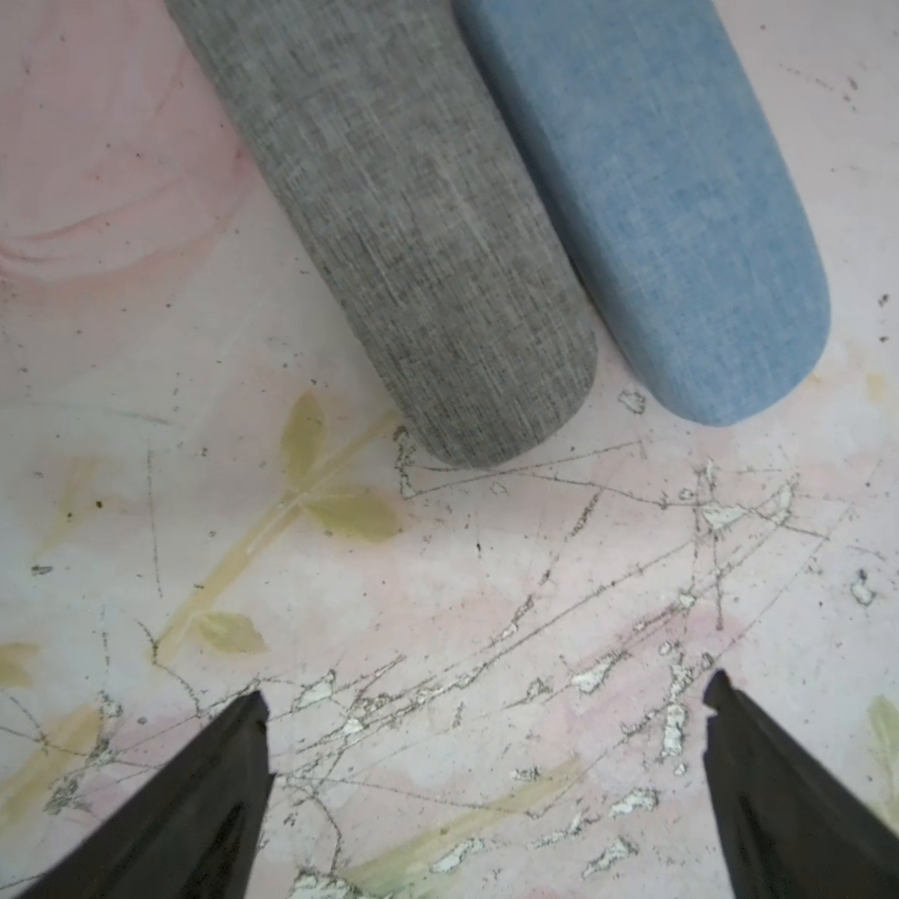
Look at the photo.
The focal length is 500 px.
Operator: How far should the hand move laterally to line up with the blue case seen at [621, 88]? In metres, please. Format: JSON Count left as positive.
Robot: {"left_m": -0.034}
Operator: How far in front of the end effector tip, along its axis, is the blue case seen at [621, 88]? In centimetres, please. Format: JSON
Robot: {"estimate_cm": 9.1}
